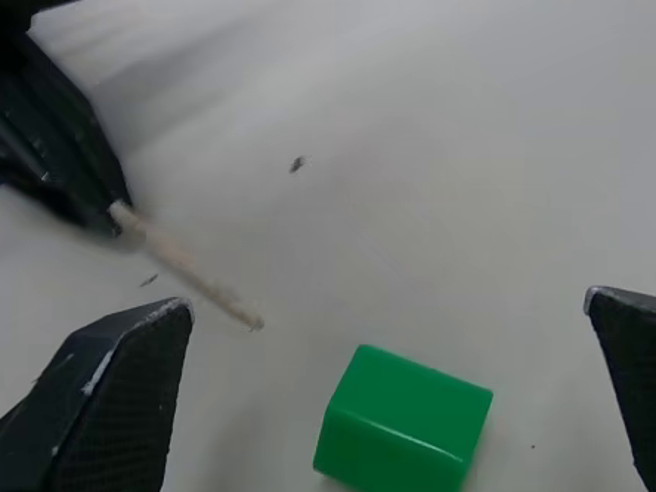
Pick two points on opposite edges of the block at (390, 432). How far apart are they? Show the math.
Physical span ≈ 2.9 cm
Edges: (327, 408), (471, 463)
Span in the image = √((471 - 327)² + (463 - 408)²) = 154 px
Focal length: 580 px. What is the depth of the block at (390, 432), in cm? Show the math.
Depth = focal length · physical span / span in the image = 580 · 2.9 / 154 = 10.9 cm
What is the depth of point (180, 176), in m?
0.189
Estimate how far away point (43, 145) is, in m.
0.159
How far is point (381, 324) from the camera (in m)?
0.151
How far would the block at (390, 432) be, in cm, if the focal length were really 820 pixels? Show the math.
Depth = focal length · physical span / span in the image = 820 · 2.9 / 154 = 15.4 cm
